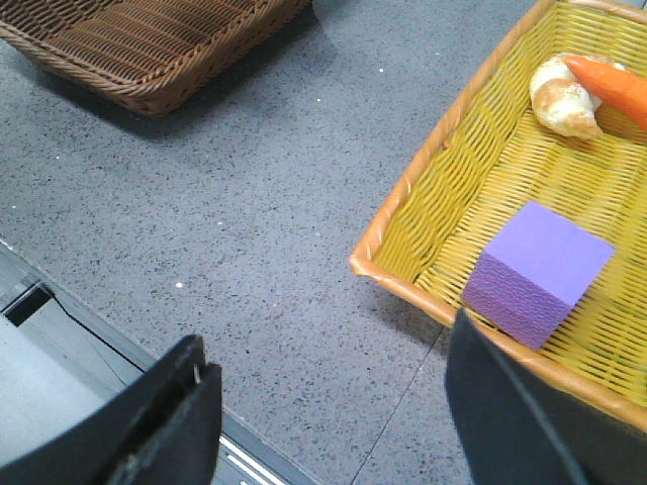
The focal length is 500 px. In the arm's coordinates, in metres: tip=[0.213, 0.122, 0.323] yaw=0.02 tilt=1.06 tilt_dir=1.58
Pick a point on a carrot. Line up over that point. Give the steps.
Carrot: at (621, 88)
Spot straight below the gripper: below the image
Error right in the image ≈ 0.249 m
Error up in the image ≈ 0.306 m
Image right, in the arm's axes = (cos(yaw), sin(yaw)) = (cos(0.02), sin(0.02)) = (1.000, 0.020)
Image up, in the arm's axes = (-sin(yaw), cos(yaw)) = (-0.020, 1.000)
Move = error right * image right + error up * image up = 0.249 * (1.000, 0.020) + 0.306 * (-0.020, 1.000) = (0.243, 0.311) m
Goal = tip + move = (0.213, 0.122) + (0.243, 0.311) = (0.456, 0.433) m
Length of the move = sqrt(0.243^2 + 0.311^2) = 0.395 m
Lined up to begin with (within 0.02 m)? 0.395 >= 0.02, so no
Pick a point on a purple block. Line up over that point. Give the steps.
Purple block: at (536, 270)
Spot straight below the gripper: below the image
Error right in the image ≈ 0.127 m
Error up in the image ≈ 0.123 m
Image right, in the arm's axes = (cos(yaw), sin(yaw)) = (cos(0.02), sin(0.02)) = (1.000, 0.020)
Image up, in the arm's axes = (-sin(yaw), cos(yaw)) = (-0.020, 1.000)
Move = error right * image right + error up * image up = 0.127 * (1.000, 0.020) + 0.123 * (-0.020, 1.000) = (0.125, 0.126) m
Goal = tip + move = (0.213, 0.122) + (0.125, 0.126) = (0.338, 0.248) m
Length of the move = sqrt(0.125^2 + 0.126^2) = 0.177 m
Lined up to begin with (within 0.02 m)? 0.177 >= 0.02, so no
